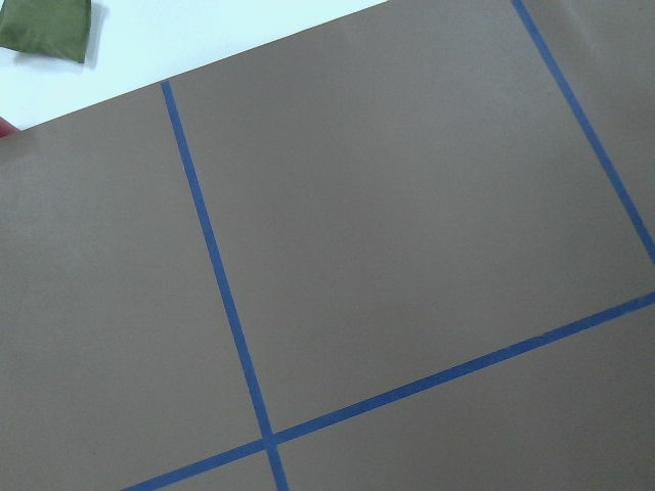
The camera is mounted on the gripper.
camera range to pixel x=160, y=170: 507 millimetres.
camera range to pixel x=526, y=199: 476 millimetres.
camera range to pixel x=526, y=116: 496 millimetres.
